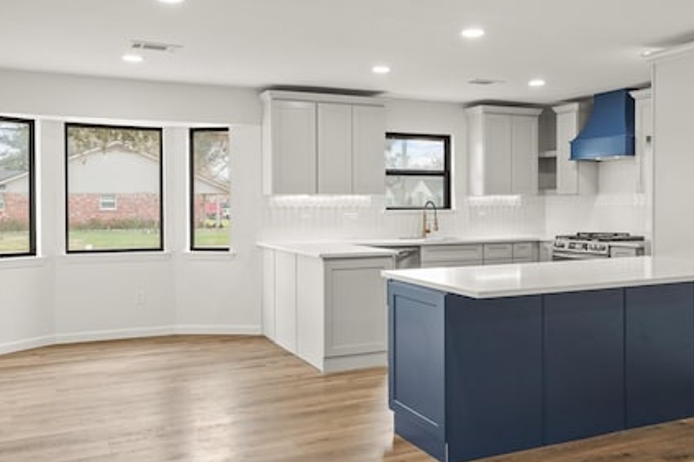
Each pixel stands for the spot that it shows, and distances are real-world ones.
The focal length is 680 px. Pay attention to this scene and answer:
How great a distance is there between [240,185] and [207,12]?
287 centimetres

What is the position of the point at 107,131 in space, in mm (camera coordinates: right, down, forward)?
(-2367, -983, 6633)

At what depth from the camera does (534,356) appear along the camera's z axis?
366cm

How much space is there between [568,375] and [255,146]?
3.97 m

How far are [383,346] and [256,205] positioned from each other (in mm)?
2055

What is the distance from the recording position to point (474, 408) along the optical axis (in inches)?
139

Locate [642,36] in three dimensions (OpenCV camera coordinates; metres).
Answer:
(2.03, -1.34, 4.60)

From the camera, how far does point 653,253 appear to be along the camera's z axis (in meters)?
4.87

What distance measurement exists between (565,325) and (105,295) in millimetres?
4508

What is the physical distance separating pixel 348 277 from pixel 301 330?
72 cm

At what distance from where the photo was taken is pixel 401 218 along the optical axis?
7410 mm

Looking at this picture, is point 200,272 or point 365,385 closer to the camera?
point 365,385

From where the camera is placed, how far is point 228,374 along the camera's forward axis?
5.26 metres

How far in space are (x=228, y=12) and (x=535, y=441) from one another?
2.99 m

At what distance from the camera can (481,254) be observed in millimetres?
7055

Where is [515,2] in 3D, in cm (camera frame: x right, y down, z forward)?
(96, -131, 381)

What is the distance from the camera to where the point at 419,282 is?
11.9 ft

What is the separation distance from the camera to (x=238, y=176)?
669cm

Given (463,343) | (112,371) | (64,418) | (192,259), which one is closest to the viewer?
(463,343)

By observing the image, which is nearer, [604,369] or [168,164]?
[604,369]

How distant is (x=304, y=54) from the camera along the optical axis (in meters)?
5.10

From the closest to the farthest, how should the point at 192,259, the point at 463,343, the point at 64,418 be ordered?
the point at 463,343
the point at 64,418
the point at 192,259
